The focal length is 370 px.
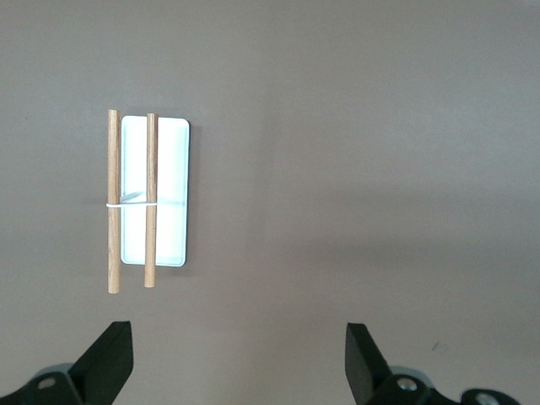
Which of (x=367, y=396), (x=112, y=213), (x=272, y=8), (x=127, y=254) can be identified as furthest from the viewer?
(x=127, y=254)

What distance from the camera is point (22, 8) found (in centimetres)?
55.3

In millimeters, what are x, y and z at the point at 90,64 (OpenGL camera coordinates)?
(-283, 217, -567)

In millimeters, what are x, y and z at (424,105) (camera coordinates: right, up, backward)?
(249, 157, -593)

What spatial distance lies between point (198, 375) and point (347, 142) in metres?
0.481

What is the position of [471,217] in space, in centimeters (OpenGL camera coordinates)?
(34.1, -2.5, -62.0)

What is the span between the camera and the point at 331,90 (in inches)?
23.03

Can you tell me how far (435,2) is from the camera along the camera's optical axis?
572 millimetres

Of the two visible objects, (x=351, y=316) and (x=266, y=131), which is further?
(x=351, y=316)

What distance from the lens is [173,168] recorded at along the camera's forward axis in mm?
584

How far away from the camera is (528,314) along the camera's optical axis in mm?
647

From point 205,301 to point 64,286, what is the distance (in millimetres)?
244

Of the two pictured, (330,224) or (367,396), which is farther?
(330,224)

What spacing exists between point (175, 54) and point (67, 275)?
41.1cm

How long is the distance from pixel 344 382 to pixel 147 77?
0.623 metres

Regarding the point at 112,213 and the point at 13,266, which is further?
the point at 13,266

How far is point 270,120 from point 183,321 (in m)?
0.374

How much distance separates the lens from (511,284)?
63.9 cm

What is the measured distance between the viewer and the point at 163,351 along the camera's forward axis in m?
0.634

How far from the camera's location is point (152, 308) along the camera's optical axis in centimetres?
62.3

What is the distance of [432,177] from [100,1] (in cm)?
59.7

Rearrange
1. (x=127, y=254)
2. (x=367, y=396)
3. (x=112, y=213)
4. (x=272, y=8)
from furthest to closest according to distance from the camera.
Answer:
(x=127, y=254) → (x=272, y=8) → (x=112, y=213) → (x=367, y=396)

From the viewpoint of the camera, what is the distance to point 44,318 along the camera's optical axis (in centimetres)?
61.9
